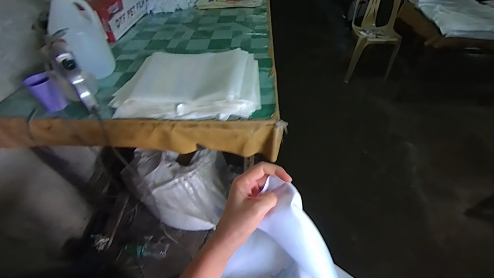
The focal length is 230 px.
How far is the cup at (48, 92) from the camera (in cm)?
70.5
